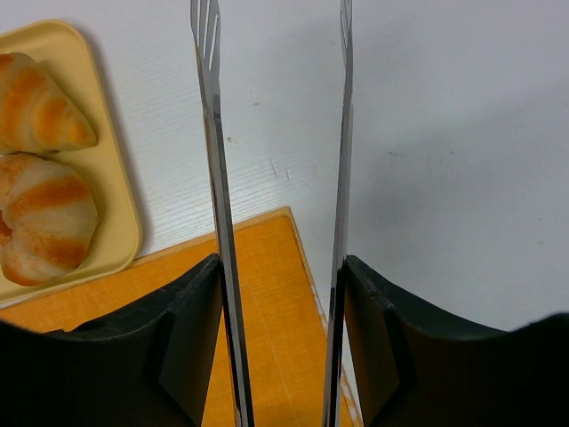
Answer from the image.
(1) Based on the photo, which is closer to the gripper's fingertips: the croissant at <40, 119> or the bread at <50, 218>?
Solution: the bread
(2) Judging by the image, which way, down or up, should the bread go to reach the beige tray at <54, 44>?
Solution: up
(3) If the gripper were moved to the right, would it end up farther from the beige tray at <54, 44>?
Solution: yes
